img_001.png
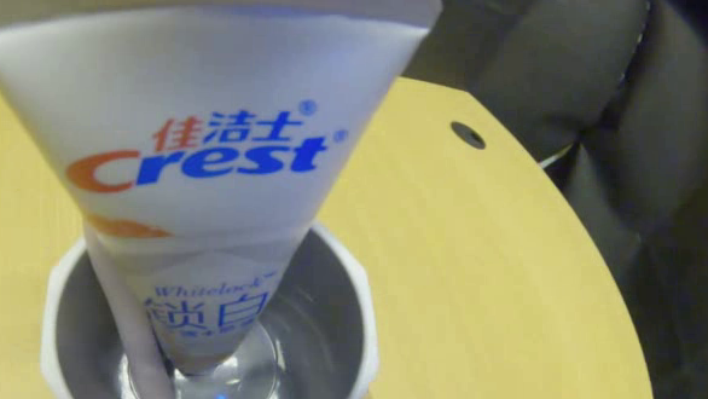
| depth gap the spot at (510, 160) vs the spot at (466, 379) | 29.7cm |
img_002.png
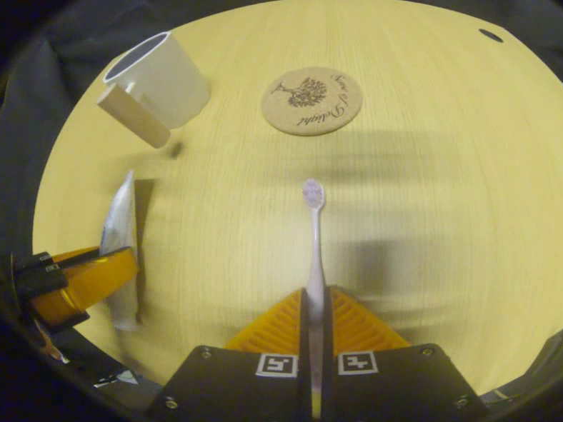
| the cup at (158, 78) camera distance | 13.7cm |
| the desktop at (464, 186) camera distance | 13.2cm |
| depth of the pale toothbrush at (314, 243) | 14.9cm |
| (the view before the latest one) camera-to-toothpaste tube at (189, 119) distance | 3.9cm |
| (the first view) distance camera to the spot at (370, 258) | 30.0cm |
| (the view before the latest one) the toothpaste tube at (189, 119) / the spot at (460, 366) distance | 29.7cm |
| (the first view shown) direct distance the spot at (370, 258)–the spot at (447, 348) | 10.1cm |
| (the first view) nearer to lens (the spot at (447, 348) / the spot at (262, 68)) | the spot at (262, 68) |
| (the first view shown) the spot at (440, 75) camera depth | 58.4cm |
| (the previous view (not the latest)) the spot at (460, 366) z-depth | 27.2cm |
